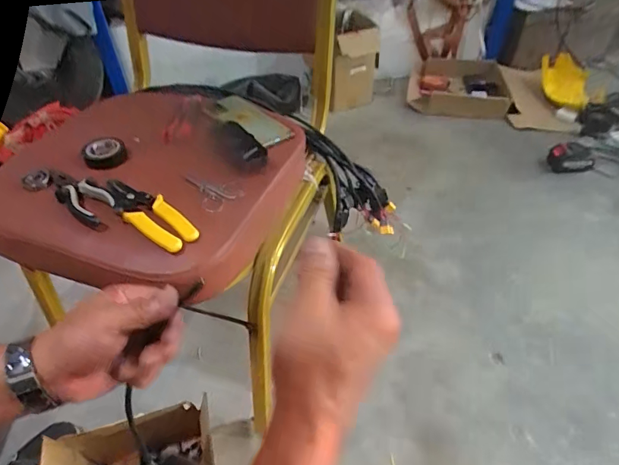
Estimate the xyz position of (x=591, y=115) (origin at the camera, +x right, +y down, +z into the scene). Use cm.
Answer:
(89.3, -37.0, 137.3)

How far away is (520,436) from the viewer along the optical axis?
2.413 ft

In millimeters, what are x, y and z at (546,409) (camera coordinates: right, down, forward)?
(424, 317, 775)

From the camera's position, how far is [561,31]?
1.637 metres

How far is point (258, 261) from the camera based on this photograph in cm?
57.1

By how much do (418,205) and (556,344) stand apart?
18.76 inches

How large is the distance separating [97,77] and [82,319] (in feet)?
3.978

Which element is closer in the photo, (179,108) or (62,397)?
(62,397)

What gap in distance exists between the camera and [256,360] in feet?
2.061

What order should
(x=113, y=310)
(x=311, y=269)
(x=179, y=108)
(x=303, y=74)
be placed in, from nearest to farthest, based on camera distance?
(x=311, y=269) → (x=113, y=310) → (x=179, y=108) → (x=303, y=74)

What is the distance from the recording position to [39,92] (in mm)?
1369

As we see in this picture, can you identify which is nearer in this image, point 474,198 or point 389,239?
point 389,239

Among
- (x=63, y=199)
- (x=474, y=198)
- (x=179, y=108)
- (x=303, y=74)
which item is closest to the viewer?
(x=63, y=199)

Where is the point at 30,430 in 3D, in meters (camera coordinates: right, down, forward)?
(-0.488, 0.346, 0.758)

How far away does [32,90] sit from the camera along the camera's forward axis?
1.384 m

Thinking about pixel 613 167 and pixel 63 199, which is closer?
pixel 63 199

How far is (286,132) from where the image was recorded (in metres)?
0.653

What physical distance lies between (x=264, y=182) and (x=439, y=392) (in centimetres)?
51.0

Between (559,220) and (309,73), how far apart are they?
0.862 metres

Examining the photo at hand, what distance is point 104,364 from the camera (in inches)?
13.78

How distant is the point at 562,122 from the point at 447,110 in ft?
1.481

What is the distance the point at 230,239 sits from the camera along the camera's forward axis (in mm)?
598

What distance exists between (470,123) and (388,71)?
419mm
